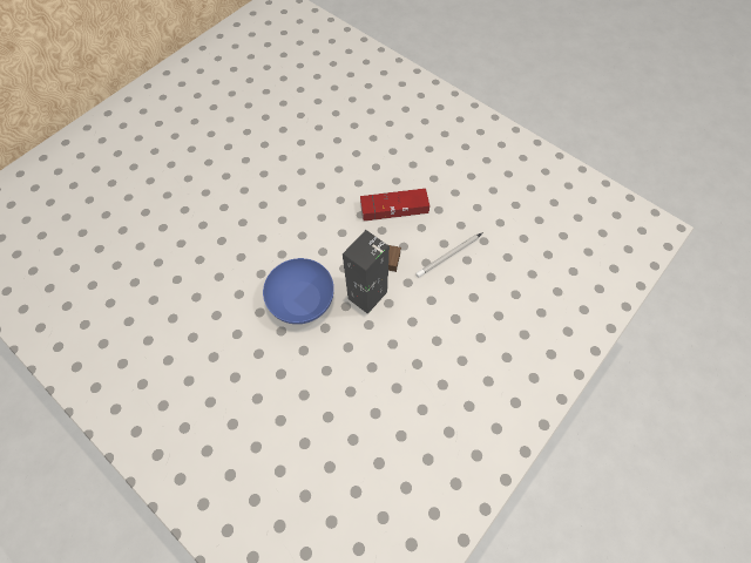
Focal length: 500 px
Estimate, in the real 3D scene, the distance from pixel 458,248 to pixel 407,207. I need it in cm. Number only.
10
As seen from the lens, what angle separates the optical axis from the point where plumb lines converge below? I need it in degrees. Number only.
26
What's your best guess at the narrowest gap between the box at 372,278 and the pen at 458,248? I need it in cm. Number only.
5
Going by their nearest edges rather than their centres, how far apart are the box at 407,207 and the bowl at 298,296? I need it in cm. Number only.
11
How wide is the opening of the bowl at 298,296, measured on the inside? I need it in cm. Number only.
10
